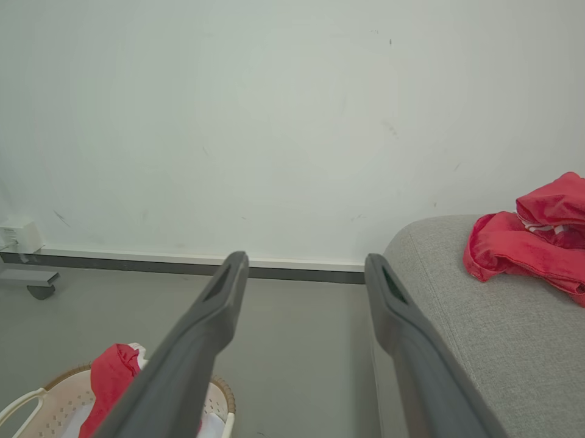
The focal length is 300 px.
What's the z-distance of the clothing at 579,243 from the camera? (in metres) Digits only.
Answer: 0.287
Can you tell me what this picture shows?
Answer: Two dark gripper fingers reach into a plain room with a white wall, where red fabric lies on a grey upholstered surface and more red fabric sits in a light-coloured basket on the floor.
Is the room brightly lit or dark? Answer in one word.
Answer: Bright
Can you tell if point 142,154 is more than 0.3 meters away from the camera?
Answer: Yep.
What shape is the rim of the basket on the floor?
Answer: Rounded, like an oval
